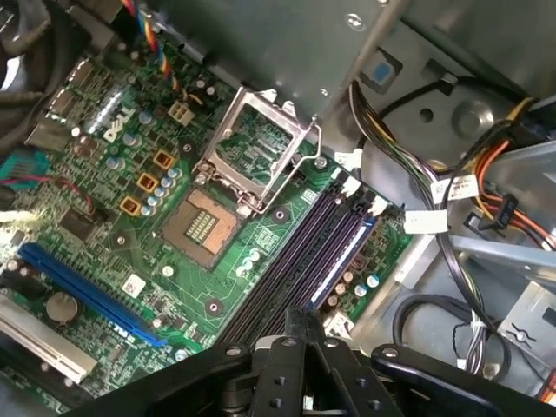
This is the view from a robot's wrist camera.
The real width of the square processor socket is roughly 4.1 cm.
By my estimate, the motherboard seen at (x=137, y=258) is 22.7 cm from the camera.
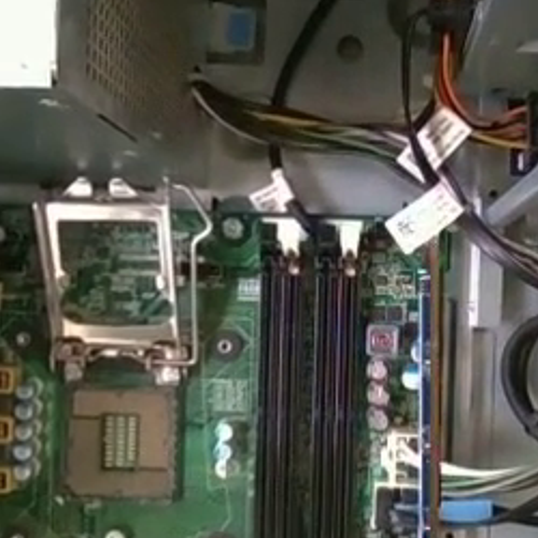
By my estimate, the square processor socket seen at (x=123, y=431) is 31.5 cm from the camera.
